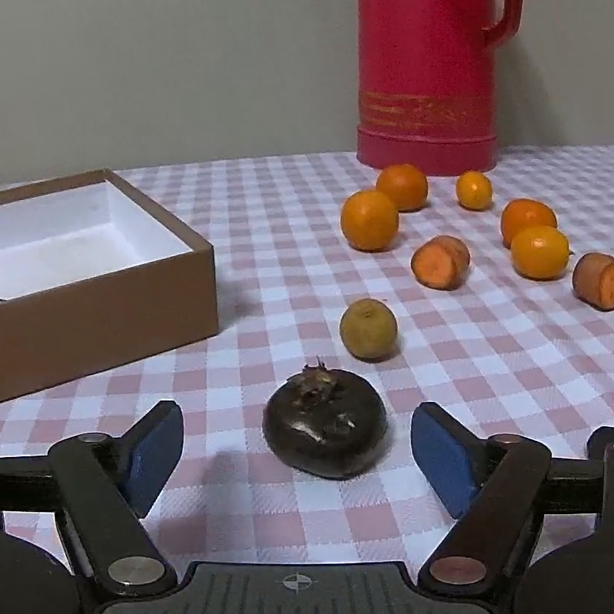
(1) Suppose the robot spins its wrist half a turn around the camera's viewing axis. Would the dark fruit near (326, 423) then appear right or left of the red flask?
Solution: Right
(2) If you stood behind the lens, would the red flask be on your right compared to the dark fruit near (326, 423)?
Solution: Yes
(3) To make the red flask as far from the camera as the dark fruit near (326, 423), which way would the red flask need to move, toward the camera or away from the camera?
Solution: Toward the camera
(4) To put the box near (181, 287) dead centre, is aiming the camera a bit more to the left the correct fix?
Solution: Yes
